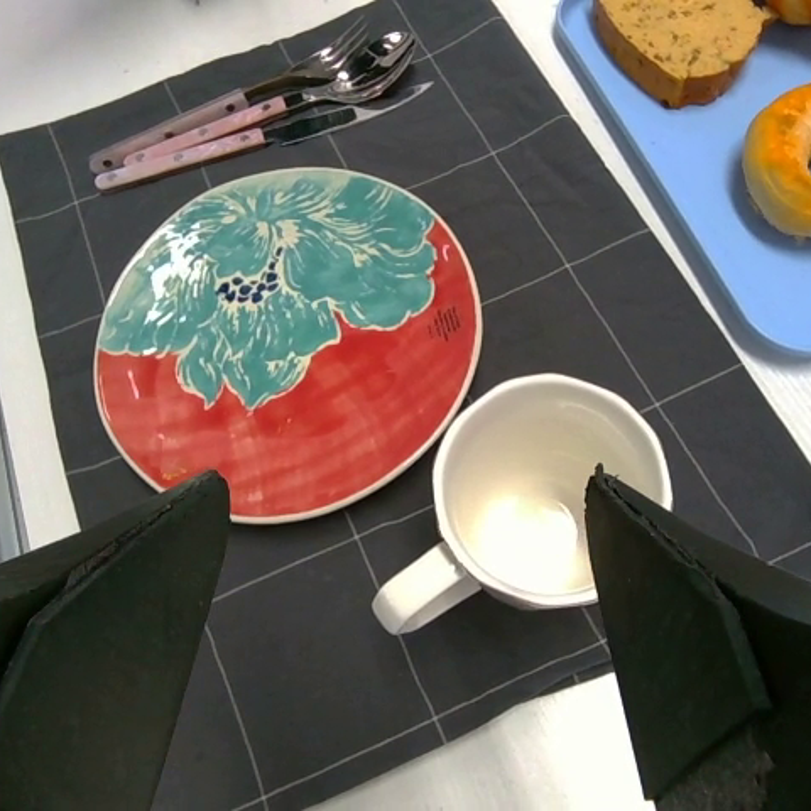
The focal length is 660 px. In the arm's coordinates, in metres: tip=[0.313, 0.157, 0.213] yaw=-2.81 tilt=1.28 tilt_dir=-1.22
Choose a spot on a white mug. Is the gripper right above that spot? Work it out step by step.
White mug: pixel (544, 494)
Going straight down, the gripper lands at: (439, 564)
Offset right in the image ≈ 0.046 m
Offset up in the image ≈ 0.044 m
Image right, in the arm's axes = (cos(yaw), sin(yaw)) = (cos(-2.81), sin(-2.81)) = (-0.946, -0.326)
Image up, in the arm's axes = (-sin(yaw), cos(yaw)) = (0.326, -0.946)
Move = offset right × image right + offset up × image up = 0.046 × (-0.946, -0.326) + 0.044 × (0.326, -0.946) = (-0.029, -0.057) m
Goal = tip + move = (0.313, 0.157) + (-0.029, -0.057) = (0.284, 0.100) m
Length of the move = √((-0.029)² + (-0.057)²) = 0.064 m
Lined up (within 0.02 m)? 0.064 ≥ 0.02, so no
